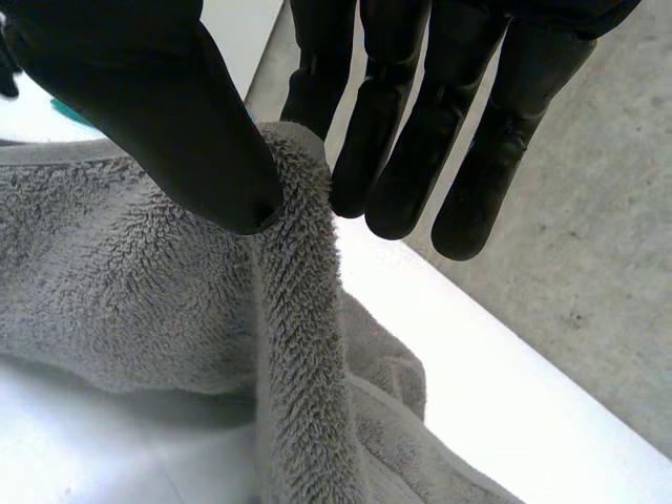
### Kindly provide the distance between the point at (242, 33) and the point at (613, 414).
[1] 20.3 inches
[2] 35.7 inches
2

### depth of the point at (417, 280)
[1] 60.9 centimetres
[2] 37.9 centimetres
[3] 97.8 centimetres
1

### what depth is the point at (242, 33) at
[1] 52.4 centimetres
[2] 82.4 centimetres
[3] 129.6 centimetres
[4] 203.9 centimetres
2

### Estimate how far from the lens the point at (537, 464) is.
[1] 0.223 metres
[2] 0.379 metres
2

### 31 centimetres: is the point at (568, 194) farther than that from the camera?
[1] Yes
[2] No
1

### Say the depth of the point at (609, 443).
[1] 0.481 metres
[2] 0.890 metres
1

